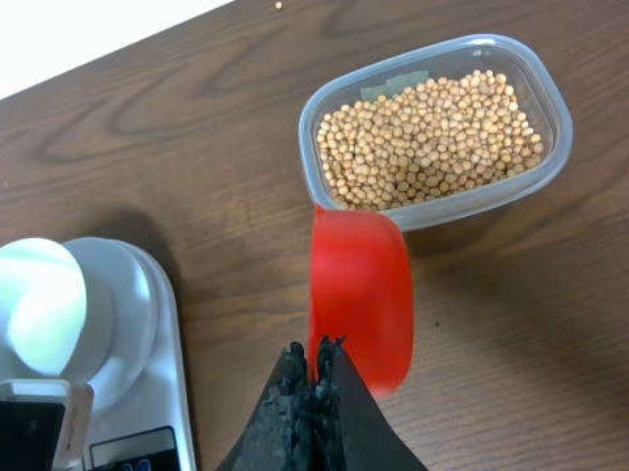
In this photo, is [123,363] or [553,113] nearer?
[553,113]

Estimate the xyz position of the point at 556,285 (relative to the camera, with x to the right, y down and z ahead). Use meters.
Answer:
(0.162, 0.034, 0.290)

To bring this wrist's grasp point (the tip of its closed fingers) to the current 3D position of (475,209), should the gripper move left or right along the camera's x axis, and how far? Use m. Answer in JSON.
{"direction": "right", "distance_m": 0.097}

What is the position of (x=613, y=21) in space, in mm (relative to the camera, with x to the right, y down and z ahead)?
(245, -175, 352)

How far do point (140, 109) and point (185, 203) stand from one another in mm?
131

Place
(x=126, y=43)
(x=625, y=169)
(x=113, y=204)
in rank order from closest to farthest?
(x=625, y=169), (x=113, y=204), (x=126, y=43)

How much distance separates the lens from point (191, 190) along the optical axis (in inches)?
14.95

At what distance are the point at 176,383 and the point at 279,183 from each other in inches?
6.95

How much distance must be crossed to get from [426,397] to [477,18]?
32.3cm

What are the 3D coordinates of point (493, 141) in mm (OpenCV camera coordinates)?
(117, -62, 282)

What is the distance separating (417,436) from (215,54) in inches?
15.42

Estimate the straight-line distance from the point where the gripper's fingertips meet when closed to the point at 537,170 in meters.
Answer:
0.21

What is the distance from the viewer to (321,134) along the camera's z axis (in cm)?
29.8

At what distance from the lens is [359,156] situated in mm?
293

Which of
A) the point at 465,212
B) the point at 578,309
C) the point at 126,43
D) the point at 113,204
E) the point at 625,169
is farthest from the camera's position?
the point at 126,43

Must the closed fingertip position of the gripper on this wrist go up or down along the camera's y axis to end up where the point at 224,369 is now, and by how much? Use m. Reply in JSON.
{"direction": "down", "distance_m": 0.067}

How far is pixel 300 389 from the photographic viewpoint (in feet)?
0.26

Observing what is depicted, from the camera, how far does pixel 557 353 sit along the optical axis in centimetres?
27.5

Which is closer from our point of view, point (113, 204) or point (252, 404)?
point (252, 404)

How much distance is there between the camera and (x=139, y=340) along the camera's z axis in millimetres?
298

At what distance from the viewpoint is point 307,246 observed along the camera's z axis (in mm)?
336

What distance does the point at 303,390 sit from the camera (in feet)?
0.26

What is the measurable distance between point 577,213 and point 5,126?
573 mm

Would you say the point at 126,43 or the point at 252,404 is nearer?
the point at 252,404

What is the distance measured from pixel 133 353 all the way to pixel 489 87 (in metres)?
0.31

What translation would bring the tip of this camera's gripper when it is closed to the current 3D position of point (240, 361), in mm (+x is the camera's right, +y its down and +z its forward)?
(-52, 60, 222)

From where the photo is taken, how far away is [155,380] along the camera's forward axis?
0.993 feet
